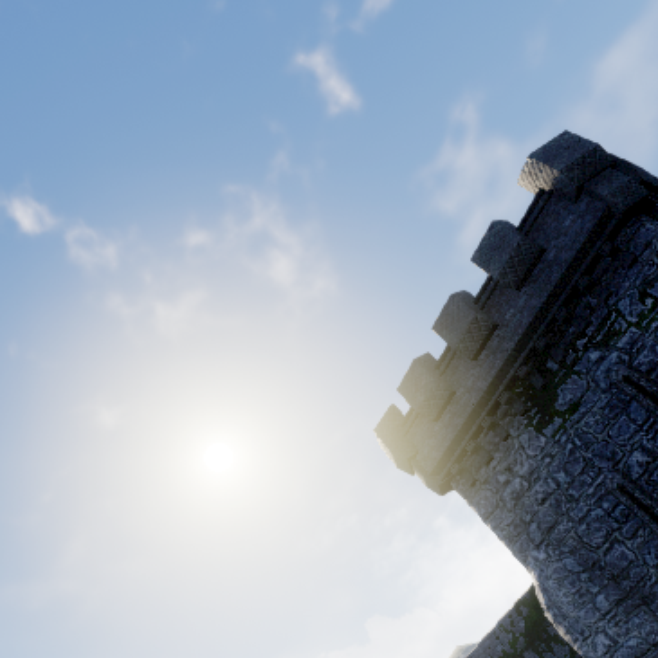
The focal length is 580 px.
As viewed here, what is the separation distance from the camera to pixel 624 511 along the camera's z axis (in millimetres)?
15058

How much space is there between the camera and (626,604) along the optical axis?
14564mm

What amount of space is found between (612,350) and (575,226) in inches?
138

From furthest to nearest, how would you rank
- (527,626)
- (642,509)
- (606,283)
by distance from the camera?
(527,626) > (606,283) > (642,509)

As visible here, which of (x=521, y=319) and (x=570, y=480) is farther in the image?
(x=521, y=319)

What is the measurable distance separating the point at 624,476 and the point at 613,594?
10.2ft

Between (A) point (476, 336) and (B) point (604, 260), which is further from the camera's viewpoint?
(A) point (476, 336)

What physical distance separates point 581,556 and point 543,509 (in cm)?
160

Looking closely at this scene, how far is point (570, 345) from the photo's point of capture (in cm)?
1671

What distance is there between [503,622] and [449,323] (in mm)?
11239

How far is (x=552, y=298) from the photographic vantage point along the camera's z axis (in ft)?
55.1

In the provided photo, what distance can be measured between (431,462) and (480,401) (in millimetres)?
2900

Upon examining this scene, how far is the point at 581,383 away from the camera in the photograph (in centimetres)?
1635

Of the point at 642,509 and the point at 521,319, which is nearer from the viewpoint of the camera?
the point at 642,509

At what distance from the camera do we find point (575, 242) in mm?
16417

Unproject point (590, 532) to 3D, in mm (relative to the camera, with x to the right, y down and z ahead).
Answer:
(7170, 5727, 15660)

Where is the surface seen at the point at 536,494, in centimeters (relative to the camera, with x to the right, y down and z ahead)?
(613, 506, 1699)

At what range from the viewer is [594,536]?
15575mm

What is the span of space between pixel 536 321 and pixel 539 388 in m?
1.94

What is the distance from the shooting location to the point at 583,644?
1482cm

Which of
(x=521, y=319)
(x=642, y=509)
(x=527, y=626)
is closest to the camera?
(x=642, y=509)

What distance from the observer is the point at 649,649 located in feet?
45.1

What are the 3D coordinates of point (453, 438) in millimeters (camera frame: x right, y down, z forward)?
(4030, 3749, 18830)
